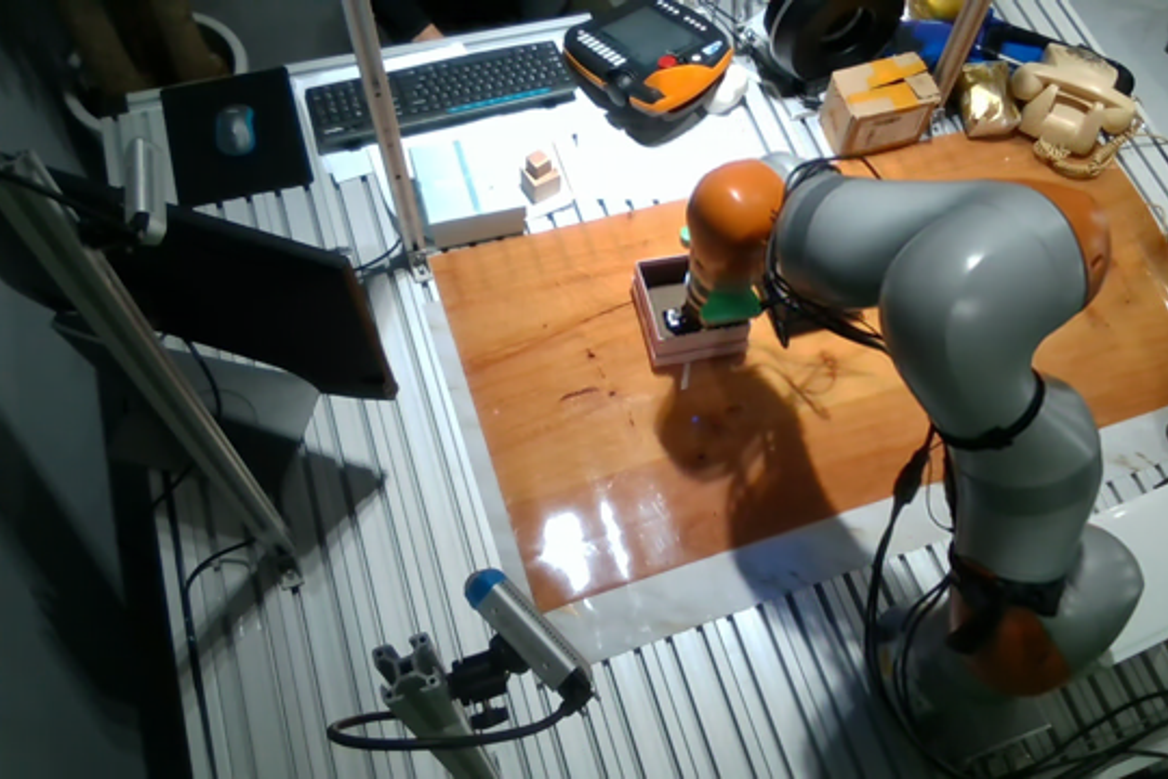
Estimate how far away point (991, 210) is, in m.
0.816
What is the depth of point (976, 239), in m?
0.794
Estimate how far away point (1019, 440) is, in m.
0.852
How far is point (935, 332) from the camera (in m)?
0.786
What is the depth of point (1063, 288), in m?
0.798
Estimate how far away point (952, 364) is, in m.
0.796
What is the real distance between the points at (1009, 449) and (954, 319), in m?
0.152
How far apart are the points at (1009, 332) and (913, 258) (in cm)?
9.8
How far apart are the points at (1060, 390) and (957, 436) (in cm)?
9.9
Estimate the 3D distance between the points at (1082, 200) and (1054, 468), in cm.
23.4
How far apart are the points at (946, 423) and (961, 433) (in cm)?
1.7
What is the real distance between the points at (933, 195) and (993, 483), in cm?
27.1
